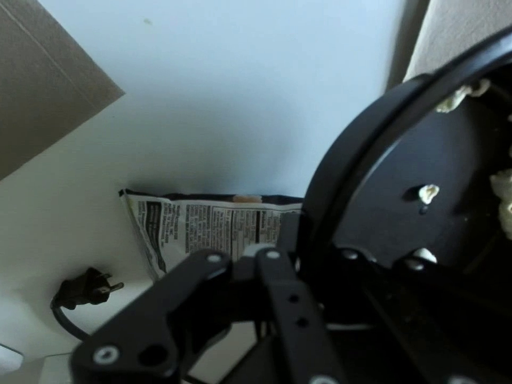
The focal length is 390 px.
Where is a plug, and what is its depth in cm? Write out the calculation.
Position in the image: (87, 289)
Edges: (78, 276), (92, 304)
Size in pixels = sqrt((92 - 78)**2 + (304 - 276)**2) = 31 px
Real size ~ 2.7 cm
Depth = focal length * real size / size in pixels = 390 * 2.7 / 31 = 34.0 cm
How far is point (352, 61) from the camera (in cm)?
21.3
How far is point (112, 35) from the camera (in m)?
0.20
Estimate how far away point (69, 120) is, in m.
0.23
